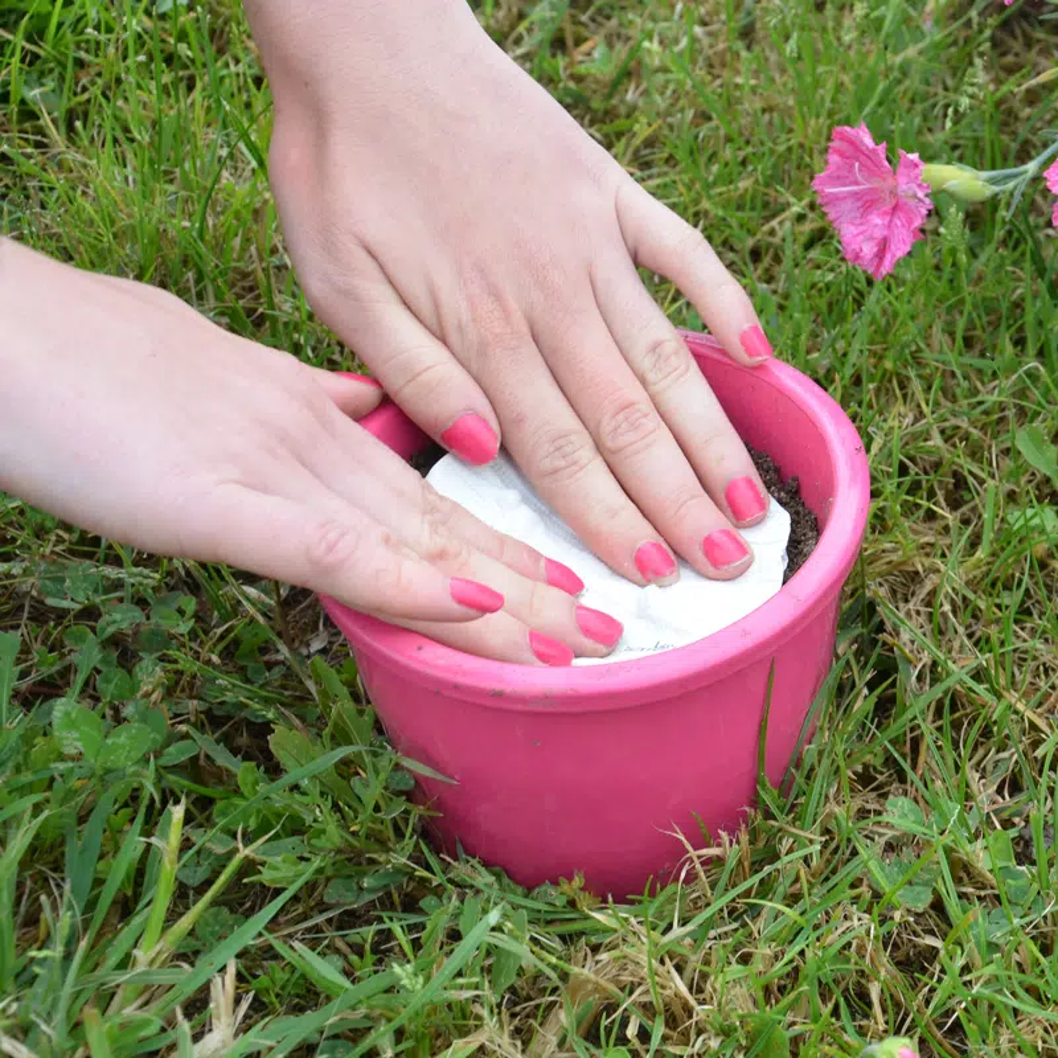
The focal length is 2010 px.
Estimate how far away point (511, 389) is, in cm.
60.5
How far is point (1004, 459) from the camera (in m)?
0.670
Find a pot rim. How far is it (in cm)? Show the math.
Location: (671, 661)
Edges: (421, 685), (869, 499)
Size in pixels = √((869 - 421)² + (685 - 499)²) = 485 px
Actual size ≈ 12.4 cm
Depth = focal length × actual size / size in pixels = 2010 × 12.4 / 485 = 51.4 cm
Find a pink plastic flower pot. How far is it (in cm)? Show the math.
Location: (642, 712)
Edges: (443, 847), (868, 474)
Size in pixels = √((868 - 443)² + (847 - 474)²) = 565 px
Actual size ≈ 15.1 cm
Depth = focal length × actual size / size in pixels = 2010 × 15.1 / 565 = 53.7 cm
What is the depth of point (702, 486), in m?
0.595
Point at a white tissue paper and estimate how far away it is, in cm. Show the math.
Location: (601, 582)
Edges: (426, 479), (749, 611)
Size in pixels = √((749 - 426)² + (611 - 479)²) = 349 px
Actual size ≈ 10.1 cm
Depth = focal length × actual size / size in pixels = 2010 × 10.1 / 349 = 58.2 cm
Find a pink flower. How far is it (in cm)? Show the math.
Location: (872, 200)
Edges: (845, 126), (894, 265)
Size in pixels = √((894 - 845)² + (265 - 126)²) = 147 px
Actual size ≈ 4.5 cm
Depth = focal length × actual size / size in pixels = 2010 × 4.5 / 147 = 61.5 cm
